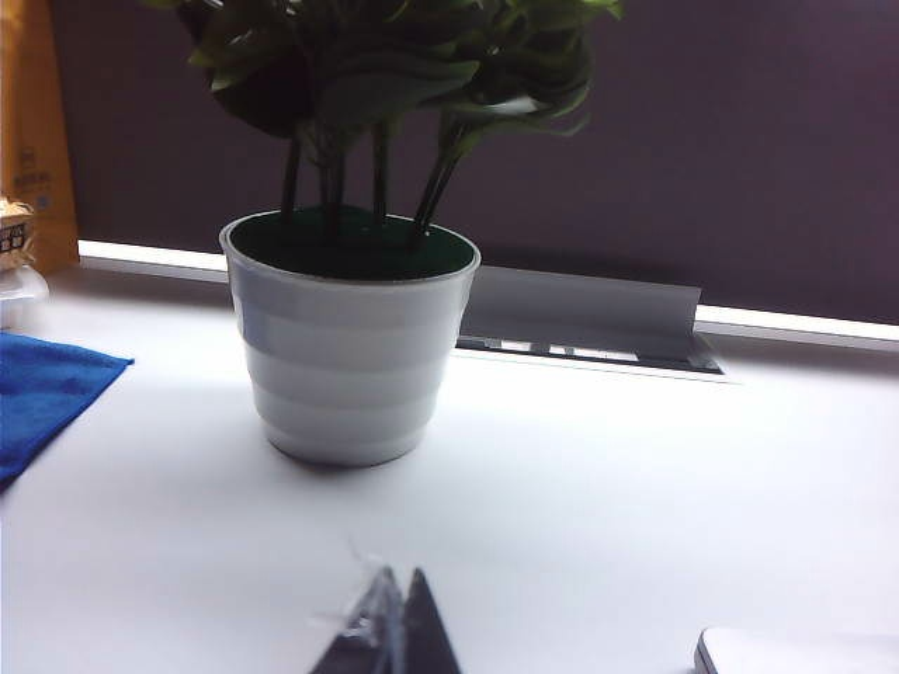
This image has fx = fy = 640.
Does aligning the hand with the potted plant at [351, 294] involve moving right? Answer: No.
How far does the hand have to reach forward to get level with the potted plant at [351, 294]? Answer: 24.5 cm.
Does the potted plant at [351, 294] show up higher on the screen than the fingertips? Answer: Yes.
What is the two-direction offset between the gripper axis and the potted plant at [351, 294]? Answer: Left by 5.2 cm, then down by 6.5 cm.
